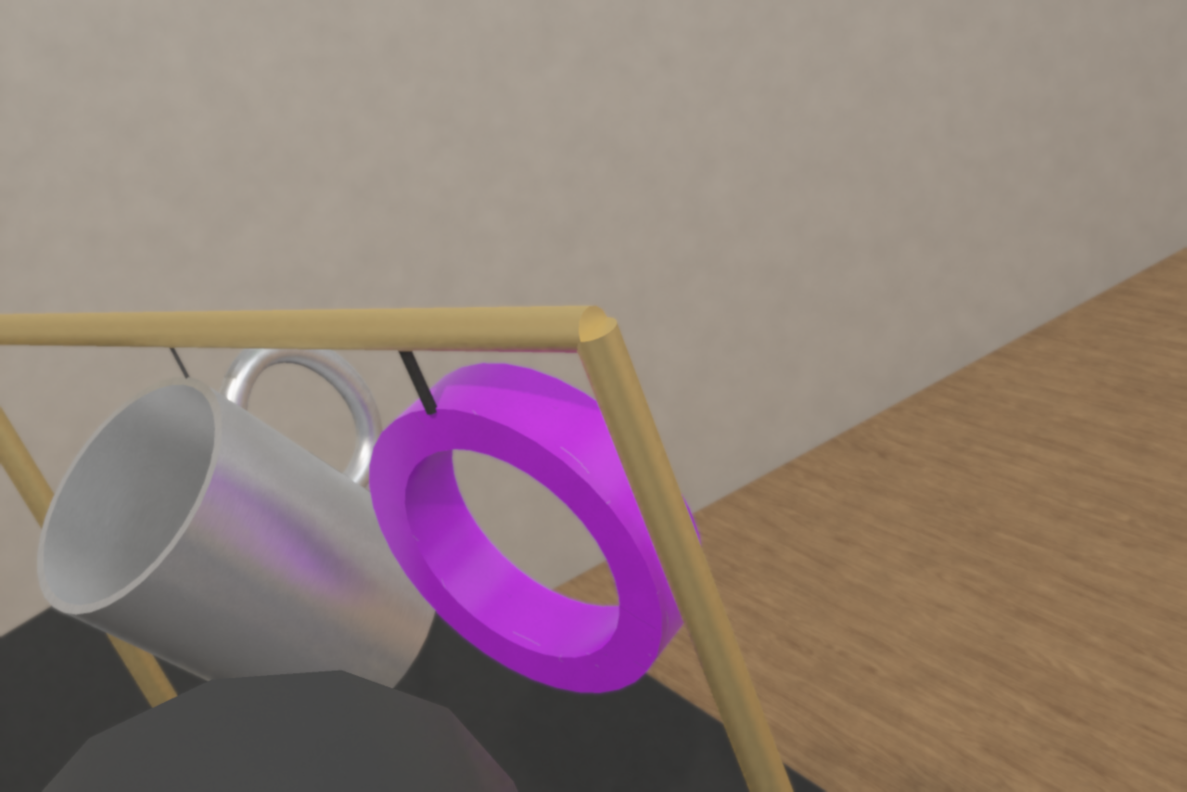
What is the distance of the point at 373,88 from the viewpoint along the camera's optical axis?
2.292 metres

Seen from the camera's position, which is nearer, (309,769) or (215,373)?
(309,769)

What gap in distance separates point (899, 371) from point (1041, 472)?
1.401 feet

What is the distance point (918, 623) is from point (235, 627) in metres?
1.949

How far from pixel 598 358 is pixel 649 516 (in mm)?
46

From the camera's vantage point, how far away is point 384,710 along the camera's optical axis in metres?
0.195

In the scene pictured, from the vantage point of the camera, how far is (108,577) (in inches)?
18.94

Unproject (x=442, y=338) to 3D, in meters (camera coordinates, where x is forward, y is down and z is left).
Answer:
(0.367, -0.015, 0.039)

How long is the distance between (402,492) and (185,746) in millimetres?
247

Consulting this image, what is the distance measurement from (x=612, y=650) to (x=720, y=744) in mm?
503

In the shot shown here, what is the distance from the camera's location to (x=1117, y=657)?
2.055 metres

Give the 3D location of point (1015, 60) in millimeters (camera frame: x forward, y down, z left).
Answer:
(2718, -637, -802)

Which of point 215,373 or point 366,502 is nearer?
point 366,502

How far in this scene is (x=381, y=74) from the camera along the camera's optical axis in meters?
2.290

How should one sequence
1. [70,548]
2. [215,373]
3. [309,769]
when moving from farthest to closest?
[215,373]
[70,548]
[309,769]

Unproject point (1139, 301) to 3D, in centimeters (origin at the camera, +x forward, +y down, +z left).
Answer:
(288.7, -19.0, -110.1)

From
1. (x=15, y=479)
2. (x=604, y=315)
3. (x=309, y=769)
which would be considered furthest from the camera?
(x=15, y=479)

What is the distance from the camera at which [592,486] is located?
1.239 ft

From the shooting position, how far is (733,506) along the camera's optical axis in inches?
107.96

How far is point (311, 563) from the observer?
1.490 ft

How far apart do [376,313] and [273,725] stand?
0.211 m

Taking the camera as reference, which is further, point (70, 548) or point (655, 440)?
point (70, 548)

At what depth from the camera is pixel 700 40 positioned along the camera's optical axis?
247.1cm
